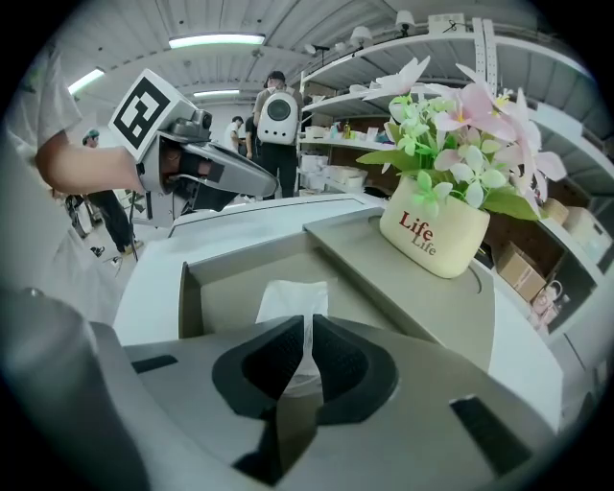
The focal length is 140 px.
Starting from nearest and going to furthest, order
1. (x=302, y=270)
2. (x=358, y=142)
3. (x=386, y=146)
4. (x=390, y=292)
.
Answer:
(x=390, y=292)
(x=302, y=270)
(x=386, y=146)
(x=358, y=142)

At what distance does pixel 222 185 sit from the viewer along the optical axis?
12.8cm

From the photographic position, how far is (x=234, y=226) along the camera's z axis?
10.46 inches

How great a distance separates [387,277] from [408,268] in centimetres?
3.3

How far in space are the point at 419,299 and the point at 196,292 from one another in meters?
0.22

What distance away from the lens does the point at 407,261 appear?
13.9cm

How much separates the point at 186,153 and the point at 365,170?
2.01 metres

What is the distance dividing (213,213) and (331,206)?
11.71 inches

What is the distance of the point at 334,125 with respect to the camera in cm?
124.0

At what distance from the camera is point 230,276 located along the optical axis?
165 mm

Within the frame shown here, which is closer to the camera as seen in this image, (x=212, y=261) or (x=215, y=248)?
(x=212, y=261)

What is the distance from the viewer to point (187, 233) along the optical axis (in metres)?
0.24

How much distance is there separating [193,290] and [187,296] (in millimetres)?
21

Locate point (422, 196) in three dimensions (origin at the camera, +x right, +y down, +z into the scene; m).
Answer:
(0.110, -0.048, 0.115)

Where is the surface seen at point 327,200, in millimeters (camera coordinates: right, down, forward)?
(57, -133, 414)

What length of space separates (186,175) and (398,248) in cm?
24.4

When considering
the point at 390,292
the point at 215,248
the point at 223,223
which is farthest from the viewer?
the point at 223,223

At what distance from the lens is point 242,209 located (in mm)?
329

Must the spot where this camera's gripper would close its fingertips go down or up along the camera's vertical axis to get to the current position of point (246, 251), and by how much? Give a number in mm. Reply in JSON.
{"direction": "up", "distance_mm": 46}

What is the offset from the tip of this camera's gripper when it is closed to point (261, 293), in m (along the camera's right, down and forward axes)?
(-0.044, -0.001, 0.044)

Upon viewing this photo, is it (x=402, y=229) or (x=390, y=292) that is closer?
(x=390, y=292)

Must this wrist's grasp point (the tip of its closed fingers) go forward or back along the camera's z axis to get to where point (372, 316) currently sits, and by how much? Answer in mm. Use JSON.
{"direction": "forward", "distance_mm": 25}

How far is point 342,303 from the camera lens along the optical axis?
145 mm

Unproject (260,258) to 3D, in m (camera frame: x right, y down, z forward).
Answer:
(-0.060, 0.016, 0.176)

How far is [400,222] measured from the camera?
145 millimetres

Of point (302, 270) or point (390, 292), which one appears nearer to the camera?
point (390, 292)

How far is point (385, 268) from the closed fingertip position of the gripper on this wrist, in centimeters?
8.9
